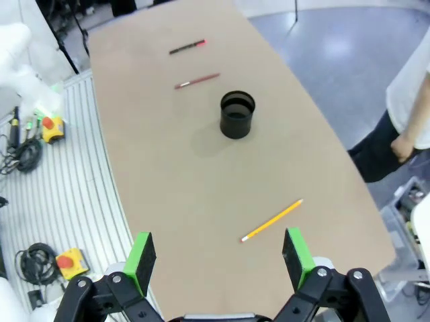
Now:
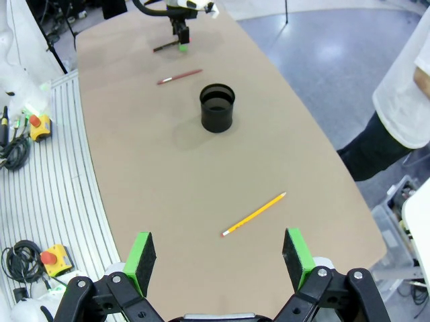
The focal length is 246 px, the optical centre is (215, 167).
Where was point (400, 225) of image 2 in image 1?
[406, 226]
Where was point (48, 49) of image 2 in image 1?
[58, 49]
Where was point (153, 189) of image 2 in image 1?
[173, 195]
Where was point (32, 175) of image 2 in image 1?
[45, 177]
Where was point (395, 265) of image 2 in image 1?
[400, 266]
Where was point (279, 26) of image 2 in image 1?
[288, 23]
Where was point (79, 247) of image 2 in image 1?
[96, 250]
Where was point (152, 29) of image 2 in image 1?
[167, 30]
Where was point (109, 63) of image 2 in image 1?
[124, 65]
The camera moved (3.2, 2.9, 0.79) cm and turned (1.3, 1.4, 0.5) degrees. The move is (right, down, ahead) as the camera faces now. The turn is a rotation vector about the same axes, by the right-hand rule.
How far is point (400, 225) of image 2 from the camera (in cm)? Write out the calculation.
Same point in image 1: (406, 226)
Lens distortion: too large to triangulate
Depth ≈ 126.0 cm
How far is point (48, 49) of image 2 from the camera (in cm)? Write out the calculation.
Same point in image 1: (58, 49)
Lens distortion: too large to triangulate
Depth ≈ 95.6 cm
